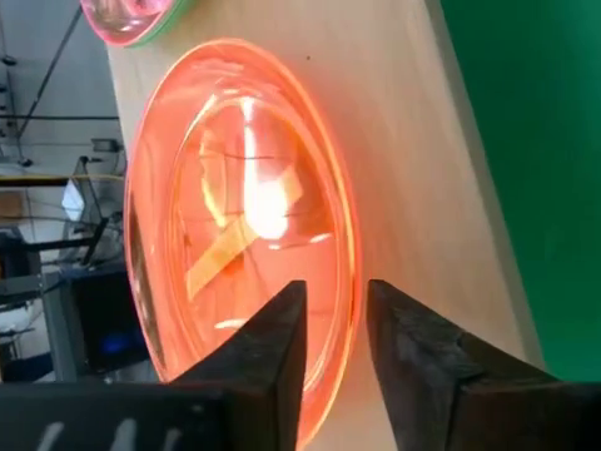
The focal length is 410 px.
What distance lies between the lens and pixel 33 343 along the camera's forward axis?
2233mm

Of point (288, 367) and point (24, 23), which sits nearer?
point (288, 367)

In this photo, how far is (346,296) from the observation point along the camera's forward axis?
4.88 inches

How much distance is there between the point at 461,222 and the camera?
10.6 cm

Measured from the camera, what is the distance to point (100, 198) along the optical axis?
2.70m

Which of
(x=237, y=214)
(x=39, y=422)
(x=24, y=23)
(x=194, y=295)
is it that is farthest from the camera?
(x=24, y=23)

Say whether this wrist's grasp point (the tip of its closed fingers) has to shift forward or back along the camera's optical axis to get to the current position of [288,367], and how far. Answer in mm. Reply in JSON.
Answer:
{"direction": "back", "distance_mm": 43}

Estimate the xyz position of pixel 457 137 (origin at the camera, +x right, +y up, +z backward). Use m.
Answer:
(0.041, 0.023, -0.104)

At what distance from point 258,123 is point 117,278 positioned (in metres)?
2.23

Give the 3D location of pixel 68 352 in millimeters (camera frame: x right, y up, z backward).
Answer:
(-1142, -625, -1992)

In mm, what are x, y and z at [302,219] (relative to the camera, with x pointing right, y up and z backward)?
(1, 2, -136)

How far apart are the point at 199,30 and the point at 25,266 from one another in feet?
9.46

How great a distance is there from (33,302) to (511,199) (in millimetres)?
2656

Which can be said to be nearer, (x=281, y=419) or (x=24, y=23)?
(x=281, y=419)

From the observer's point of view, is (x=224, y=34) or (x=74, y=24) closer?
(x=224, y=34)

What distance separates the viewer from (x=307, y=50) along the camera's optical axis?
0.453 feet

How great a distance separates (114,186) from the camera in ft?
8.41

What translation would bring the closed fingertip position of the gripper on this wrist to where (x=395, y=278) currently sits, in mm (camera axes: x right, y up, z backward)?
(16, 4, -12)

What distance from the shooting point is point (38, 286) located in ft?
7.29

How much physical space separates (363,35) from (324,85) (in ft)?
0.06

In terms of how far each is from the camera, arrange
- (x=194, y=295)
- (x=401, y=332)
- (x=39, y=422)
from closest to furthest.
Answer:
(x=39, y=422) → (x=401, y=332) → (x=194, y=295)

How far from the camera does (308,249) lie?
137mm

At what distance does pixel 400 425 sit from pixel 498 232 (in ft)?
0.17

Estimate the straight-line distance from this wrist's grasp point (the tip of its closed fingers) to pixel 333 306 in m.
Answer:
0.02

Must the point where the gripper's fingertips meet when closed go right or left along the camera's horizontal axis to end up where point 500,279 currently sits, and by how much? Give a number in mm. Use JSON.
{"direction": "right", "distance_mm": 38}

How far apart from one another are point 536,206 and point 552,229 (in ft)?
0.05

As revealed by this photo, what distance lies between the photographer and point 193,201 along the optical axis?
0.575 ft
